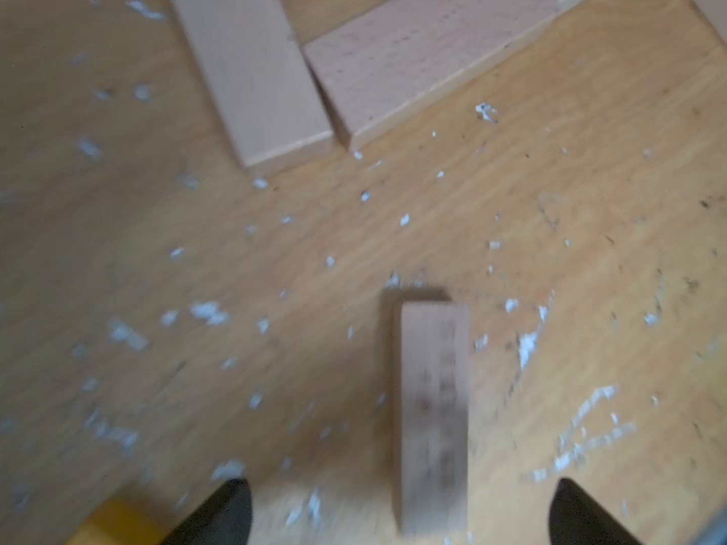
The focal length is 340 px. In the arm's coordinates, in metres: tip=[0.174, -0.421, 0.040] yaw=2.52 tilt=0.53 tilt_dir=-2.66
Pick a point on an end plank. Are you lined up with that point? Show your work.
End plank: at (236, 28)
Going straight down, the gripper lands at: (373, 455)
Gap right in the picture ≈ -0.042 m
Gap up in the picture ≈ 0.125 m
Picture right, in the arm's axes = (cos(yaw), sin(yaw)) = (cos(2.52), sin(2.52)) = (-0.813, 0.582)
Picture up, in the arm's axes = (-sin(yaw), cos(yaw)) = (-0.582, -0.813)
Move = gap right × picture right + gap up × picture up = -0.042 × (-0.813, 0.582) + 0.125 × (-0.582, -0.813) = (-0.039, -0.126) m
Target = tip + move = (0.174, -0.421) + (-0.039, -0.126) = (0.135, -0.547) m
Distance to move = √((-0.039)² + (-0.126)²) = 0.132 m
Lined up (within 0.02 m)? 0.132 ≥ 0.02, so no
